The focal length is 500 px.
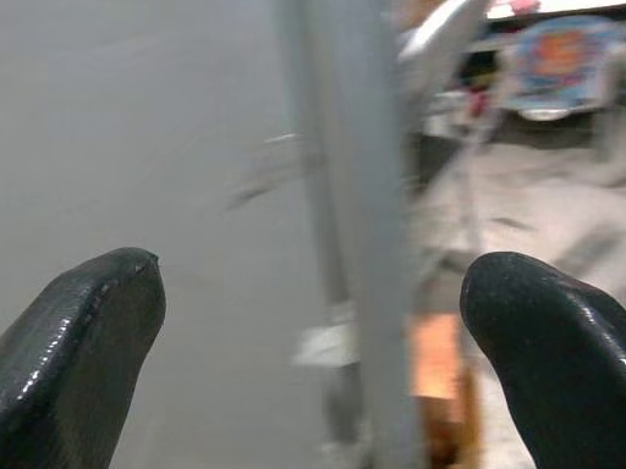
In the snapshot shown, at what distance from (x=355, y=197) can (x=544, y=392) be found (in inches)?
7.66

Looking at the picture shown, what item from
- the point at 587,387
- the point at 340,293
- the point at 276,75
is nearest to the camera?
the point at 587,387

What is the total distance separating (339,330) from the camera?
0.323 meters

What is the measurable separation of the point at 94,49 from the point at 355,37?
127 mm

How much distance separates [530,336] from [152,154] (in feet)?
0.757

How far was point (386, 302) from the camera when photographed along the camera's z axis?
31.1 cm

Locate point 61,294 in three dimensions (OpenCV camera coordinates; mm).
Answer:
(-36, 9, 69)

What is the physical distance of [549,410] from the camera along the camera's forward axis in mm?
79

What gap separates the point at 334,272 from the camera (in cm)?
29.7

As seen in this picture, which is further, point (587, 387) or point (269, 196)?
point (269, 196)

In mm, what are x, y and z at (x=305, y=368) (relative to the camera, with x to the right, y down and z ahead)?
(-6, 94, 346)

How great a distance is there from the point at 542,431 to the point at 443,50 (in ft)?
3.108

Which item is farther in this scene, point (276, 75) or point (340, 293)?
point (340, 293)

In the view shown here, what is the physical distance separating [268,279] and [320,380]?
95mm

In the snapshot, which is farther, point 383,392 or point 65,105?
point 383,392

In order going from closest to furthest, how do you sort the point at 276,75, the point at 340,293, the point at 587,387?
the point at 587,387
the point at 276,75
the point at 340,293

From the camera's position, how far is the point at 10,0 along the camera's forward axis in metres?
0.233

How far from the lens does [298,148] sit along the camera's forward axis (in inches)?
10.04

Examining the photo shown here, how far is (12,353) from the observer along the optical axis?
59mm

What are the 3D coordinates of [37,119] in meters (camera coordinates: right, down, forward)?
(-0.152, -0.064, 0.268)

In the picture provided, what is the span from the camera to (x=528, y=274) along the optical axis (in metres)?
0.087

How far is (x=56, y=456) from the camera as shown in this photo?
0.059 m
